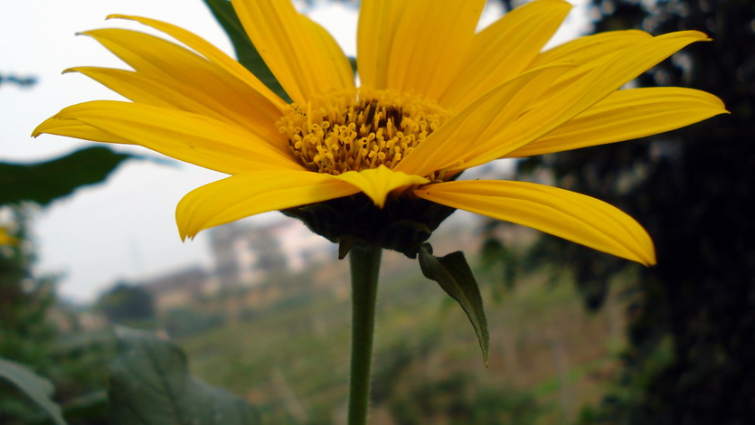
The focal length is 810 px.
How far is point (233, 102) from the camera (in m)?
0.113
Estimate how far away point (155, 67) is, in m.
0.106
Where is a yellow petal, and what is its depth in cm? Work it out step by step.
Pixel: (175, 135)
Opposite edges: (42, 123), (297, 164)
Apparent size = √((297 - 42)² + (164 - 123)²) = 258 px
Physical size ≈ 2.9 cm
Depth = focal length · physical size / apparent size = 810 · 2.9 / 258 = 9.1 cm
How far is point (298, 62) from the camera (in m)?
0.120
